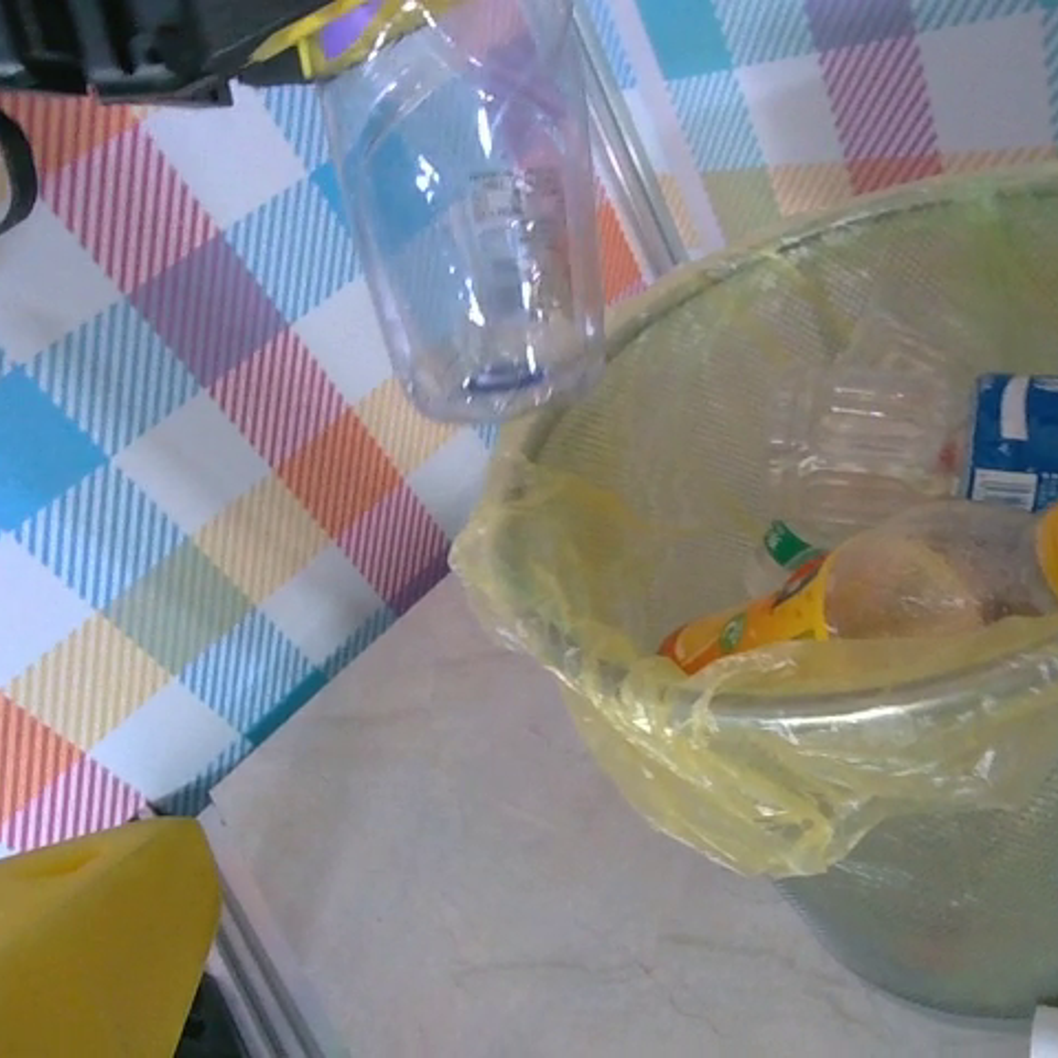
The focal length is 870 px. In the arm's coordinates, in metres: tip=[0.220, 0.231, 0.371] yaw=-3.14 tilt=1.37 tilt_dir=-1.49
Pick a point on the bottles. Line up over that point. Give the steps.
Bottles: pixel (973, 530)
Spot straight below the gripper: below the image
Gap right in the image ≈ 0.062 m
Gap up in the image ≈ 0.139 m
Image right, in the arm's axes = (cos(yaw), sin(yaw)) = (cos(-3.14), sin(-3.14)) = (-1.000, -0.002)
Image up, in the arm's axes = (-sin(yaw), cos(yaw)) = (0.002, -1.000)
Move = gap right * image right + gap up * image up = 0.062 * (-1.000, -0.002) + 0.139 * (0.002, -1.000) = (-0.062, -0.139) m
Goal = tip + move = (0.220, 0.231) + (-0.062, -0.139) = (0.158, 0.092) m
Distance to move = sqrt((-0.062)^2 + (-0.139)^2) = 0.152 m
Already lined up (within 0.02 m)? 0.152 >= 0.02, so no
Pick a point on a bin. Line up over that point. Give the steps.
Bin: pixel (887, 728)
Spot straight below the gripper: below the image
Gap right in the image ≈ 0.025 m
Gap up in the image ≈ 0.075 m
Image right, in the arm's axes = (cos(yaw), sin(yaw)) = (cos(-3.14), sin(-3.14)) = (-1.000, -0.002)
Image up, in the arm's axes = (-sin(yaw), cos(yaw)) = (0.002, -1.000)
Move = gap right * image right + gap up * image up = 0.025 * (-1.000, -0.002) + 0.075 * (0.002, -1.000) = (-0.025, -0.075) m
Goal = tip + move = (0.220, 0.231) + (-0.025, -0.075) = (0.195, 0.156) m
Distance to move = sqrt((-0.025)^2 + (-0.075)^2) = 0.079 m
Already lined up (within 0.02 m)? 0.079 >= 0.02, so no
